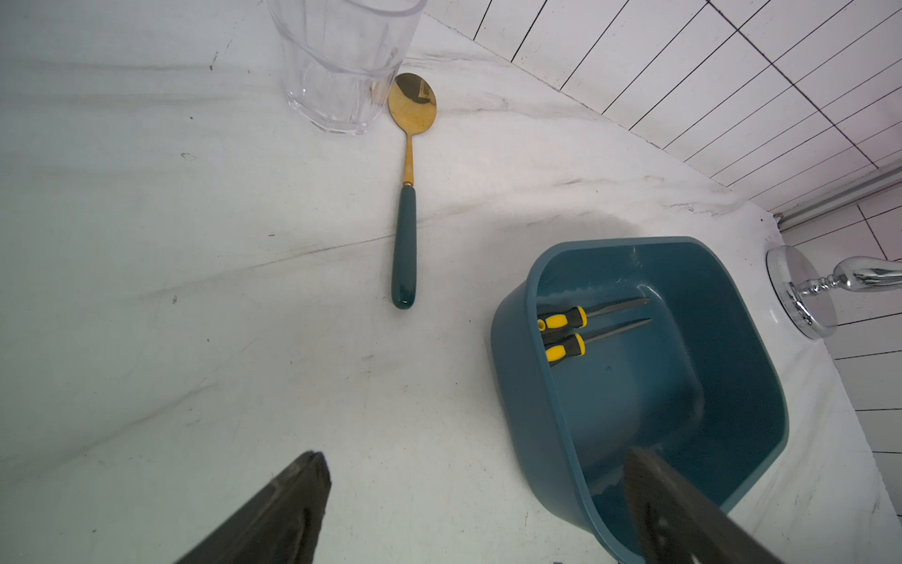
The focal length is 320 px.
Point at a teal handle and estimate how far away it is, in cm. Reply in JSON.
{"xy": [405, 236], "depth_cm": 21.0}
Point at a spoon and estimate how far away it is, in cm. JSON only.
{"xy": [411, 98], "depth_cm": 24.4}
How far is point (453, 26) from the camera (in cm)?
34.6
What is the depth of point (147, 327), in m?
0.14
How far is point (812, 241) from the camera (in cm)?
58.3
